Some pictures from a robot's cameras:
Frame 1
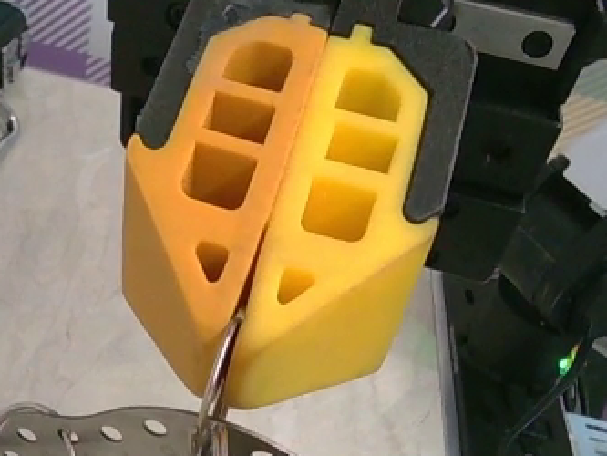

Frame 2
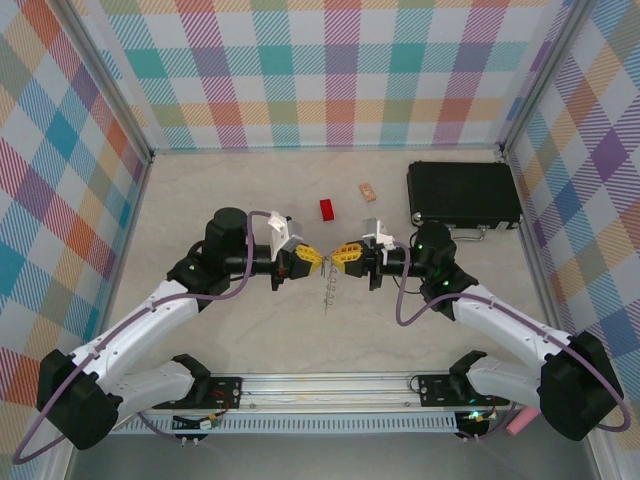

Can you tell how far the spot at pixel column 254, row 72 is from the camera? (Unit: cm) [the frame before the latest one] around 12.7cm
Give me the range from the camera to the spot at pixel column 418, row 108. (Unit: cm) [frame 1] around 12.4cm
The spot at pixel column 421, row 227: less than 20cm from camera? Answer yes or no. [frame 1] yes
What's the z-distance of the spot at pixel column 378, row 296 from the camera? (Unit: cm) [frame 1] around 11.0cm
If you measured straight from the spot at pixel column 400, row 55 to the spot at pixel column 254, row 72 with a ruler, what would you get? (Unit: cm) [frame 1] around 2.6cm
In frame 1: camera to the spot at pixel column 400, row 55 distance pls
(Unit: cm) around 12.9cm
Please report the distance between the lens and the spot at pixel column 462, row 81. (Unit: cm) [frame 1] around 12.9cm
